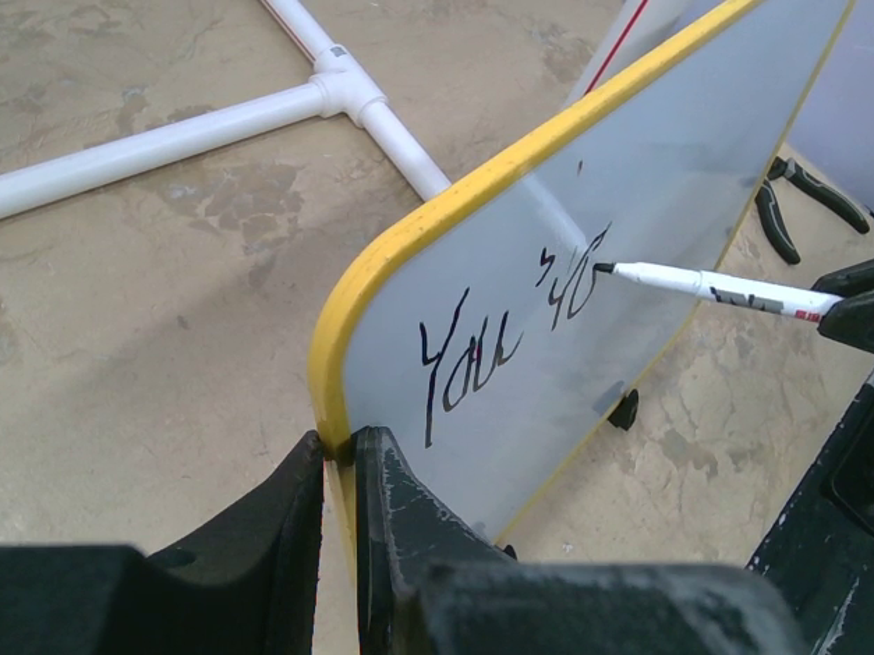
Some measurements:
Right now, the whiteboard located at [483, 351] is 1.9 inches from the gripper tips.
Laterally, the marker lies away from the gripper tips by 5.6 inches right.
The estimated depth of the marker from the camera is 7.8 inches.
